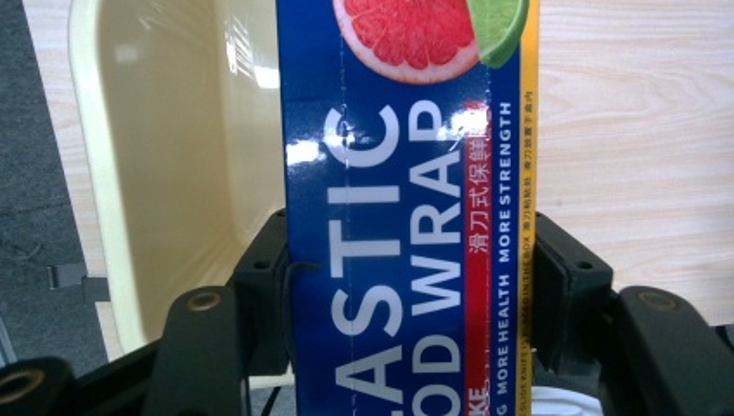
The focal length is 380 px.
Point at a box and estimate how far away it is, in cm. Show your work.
Pixel: (409, 78)
Opposite edges: (288, 208), (534, 208)
Apparent size = 534 - 288 = 246 px
Real size ≈ 5.2 cm
Distance = focal length · real size / apparent size = 380 · 5.2 / 246 = 8.0 cm
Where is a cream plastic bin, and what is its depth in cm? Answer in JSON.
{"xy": [173, 58], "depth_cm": 20.7}
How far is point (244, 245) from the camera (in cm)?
30.3
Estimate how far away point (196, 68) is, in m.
0.239
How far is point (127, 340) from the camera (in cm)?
15.6
